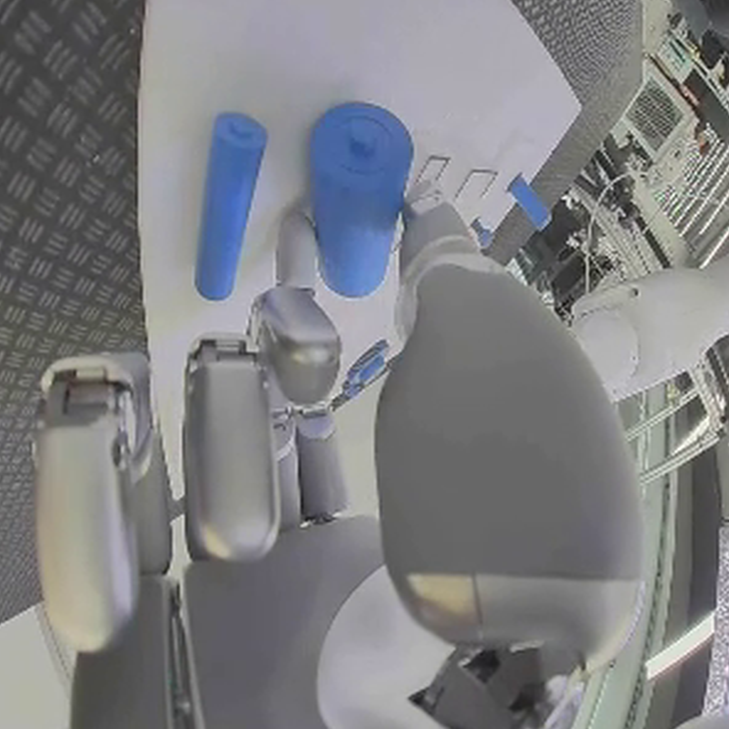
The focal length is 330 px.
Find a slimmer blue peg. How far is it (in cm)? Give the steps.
Pixel: (227, 205)
Edges: (214, 300), (242, 115)
Span in the image = √((242 − 214)² + (300 − 115)²) = 187 px
True span ≈ 5.0 cm
Distance from the camera = focal length × true span / span in the image = 330 × 5.0 / 187 = 8.8 cm
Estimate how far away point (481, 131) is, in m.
0.180
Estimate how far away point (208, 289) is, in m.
0.104
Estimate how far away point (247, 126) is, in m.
0.078
